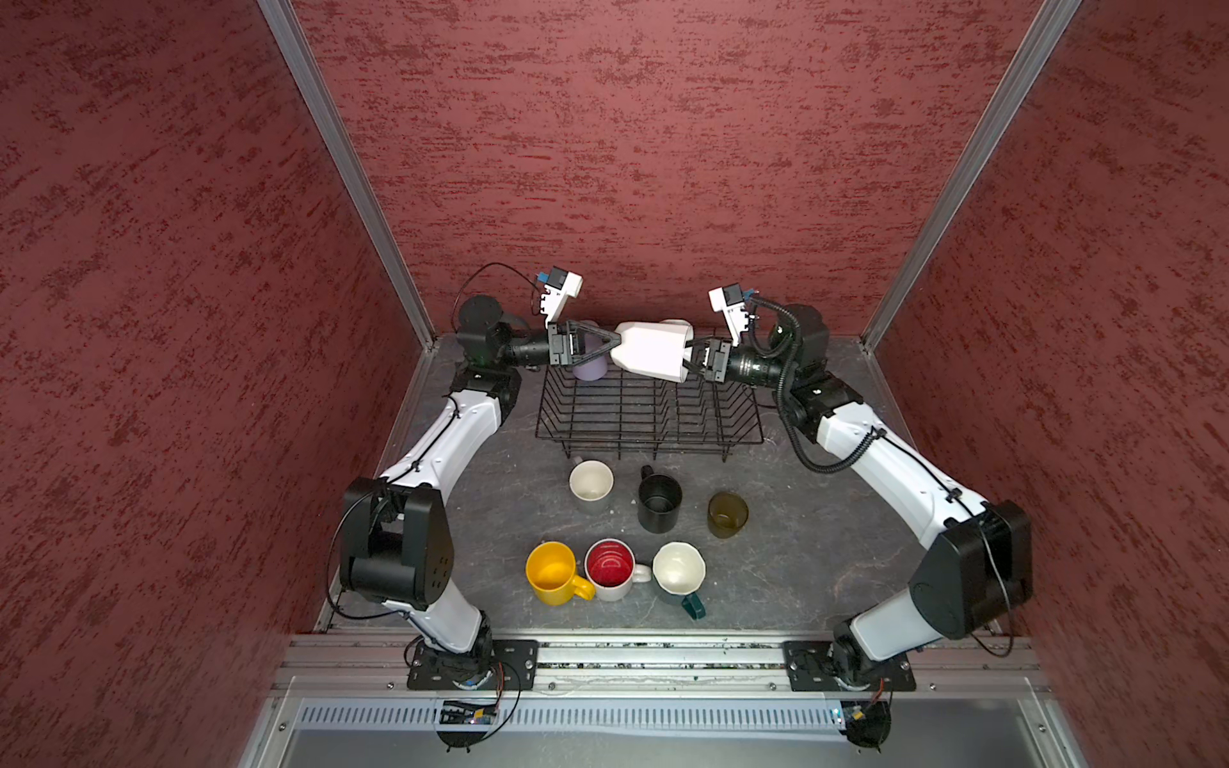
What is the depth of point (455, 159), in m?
0.90
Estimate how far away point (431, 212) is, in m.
0.99
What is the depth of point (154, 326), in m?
0.55
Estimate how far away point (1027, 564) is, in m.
0.45
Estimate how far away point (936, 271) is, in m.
1.03
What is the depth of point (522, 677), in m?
0.74
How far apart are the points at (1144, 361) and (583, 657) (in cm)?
91.4
